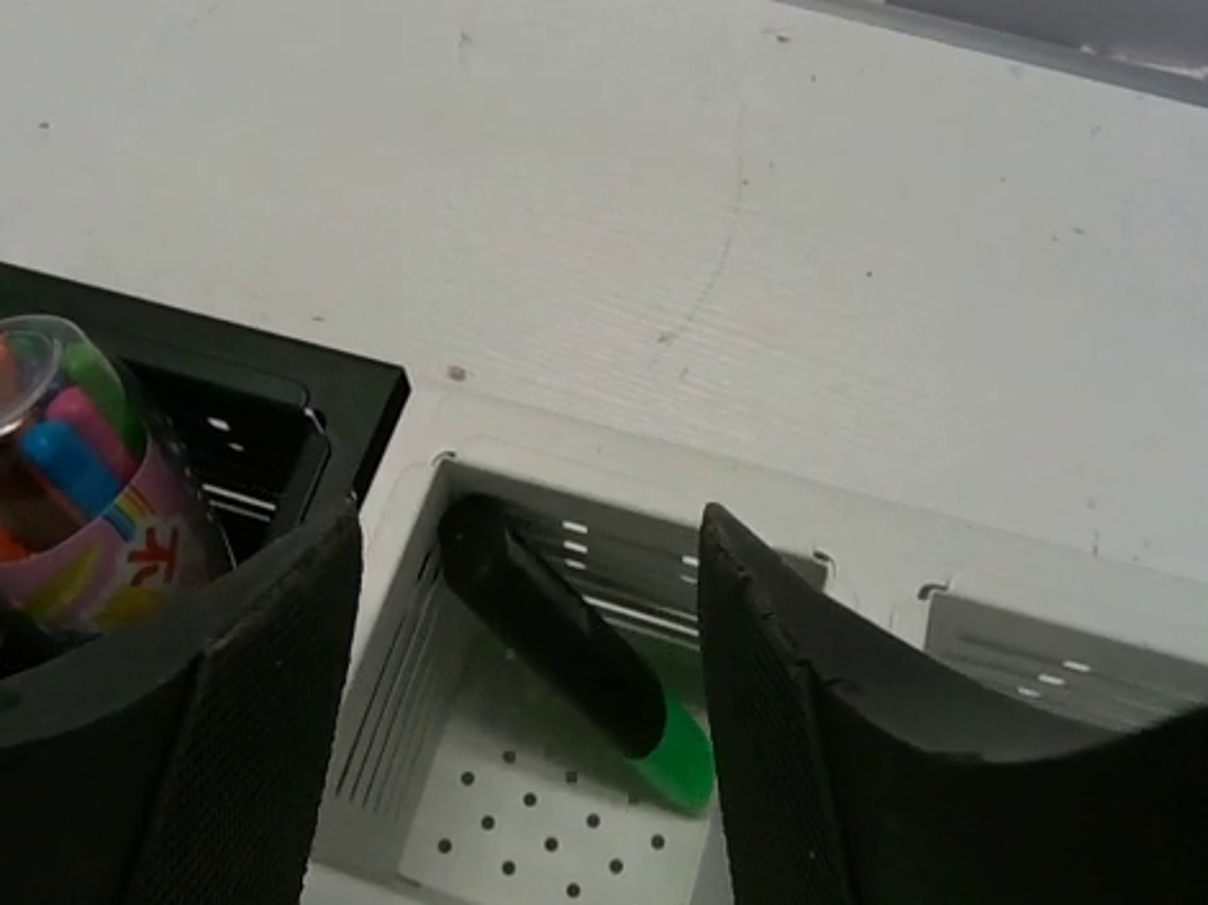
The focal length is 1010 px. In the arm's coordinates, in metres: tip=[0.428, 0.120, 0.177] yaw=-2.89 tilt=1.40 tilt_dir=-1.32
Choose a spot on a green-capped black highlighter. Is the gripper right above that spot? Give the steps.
Green-capped black highlighter: at (524, 601)
Spot straight below the gripper: (541, 662)
Error right in the image ≈ -0.004 m
Error up in the image ≈ 0.009 m
Image right, in the arm's axes = (cos(yaw), sin(yaw)) = (cos(-2.89), sin(-2.89)) = (-0.969, -0.249)
Image up, in the arm's axes = (-sin(yaw), cos(yaw)) = (0.249, -0.969)
Move = error right × image right + error up × image up = -0.004 × (-0.969, -0.249) + 0.009 × (0.249, -0.969) = (0.006, -0.008) m
Goal = tip + move = (0.428, 0.120) + (0.006, -0.008) = (0.434, 0.112) m
Length of the move = √(0.006² + (-0.008)²) = 0.010 m
Lined up (within 0.02 m)? 0.010 < 0.02, so yes
